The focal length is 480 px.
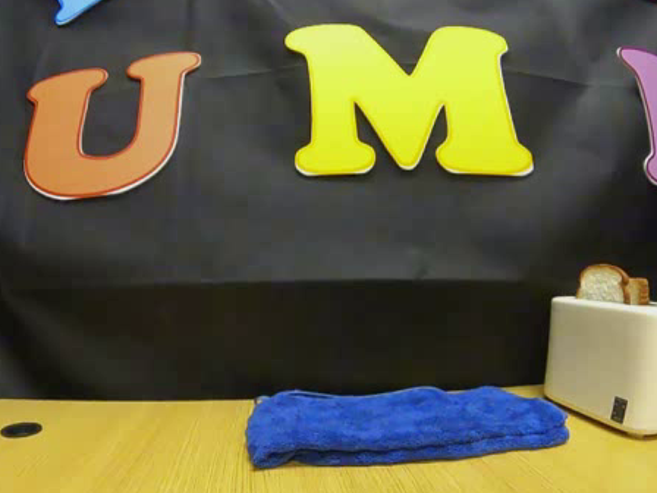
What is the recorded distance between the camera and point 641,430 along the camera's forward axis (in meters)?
0.407

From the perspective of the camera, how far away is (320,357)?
2.034 ft

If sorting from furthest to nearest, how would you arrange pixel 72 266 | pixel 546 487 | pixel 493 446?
pixel 72 266
pixel 493 446
pixel 546 487

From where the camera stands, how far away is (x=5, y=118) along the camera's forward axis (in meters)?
0.684

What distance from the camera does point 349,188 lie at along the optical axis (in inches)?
25.61

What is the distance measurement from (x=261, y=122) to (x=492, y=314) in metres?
0.452

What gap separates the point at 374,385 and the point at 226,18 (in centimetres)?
73.0

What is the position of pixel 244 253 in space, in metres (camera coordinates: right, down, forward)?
(-0.113, 0.009, 0.629)

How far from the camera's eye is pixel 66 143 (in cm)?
67.2

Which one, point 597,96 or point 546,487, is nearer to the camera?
point 546,487

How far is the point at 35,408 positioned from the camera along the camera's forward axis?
20.59 inches

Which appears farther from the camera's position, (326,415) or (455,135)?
(455,135)

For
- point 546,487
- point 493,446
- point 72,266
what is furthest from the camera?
point 72,266

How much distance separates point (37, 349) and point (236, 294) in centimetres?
34.1

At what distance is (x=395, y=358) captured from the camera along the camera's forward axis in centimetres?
62.5

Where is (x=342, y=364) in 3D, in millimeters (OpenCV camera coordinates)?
(21, 181, 622)

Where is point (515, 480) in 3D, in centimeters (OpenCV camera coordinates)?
(17.2, 21.7, 33.8)

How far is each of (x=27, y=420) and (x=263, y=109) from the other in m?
0.600

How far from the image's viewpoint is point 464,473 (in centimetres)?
36.0

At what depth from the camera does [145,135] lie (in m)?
0.676

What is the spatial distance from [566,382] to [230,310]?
1.524 feet

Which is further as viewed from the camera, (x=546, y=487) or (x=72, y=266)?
(x=72, y=266)

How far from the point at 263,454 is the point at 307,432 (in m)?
0.049
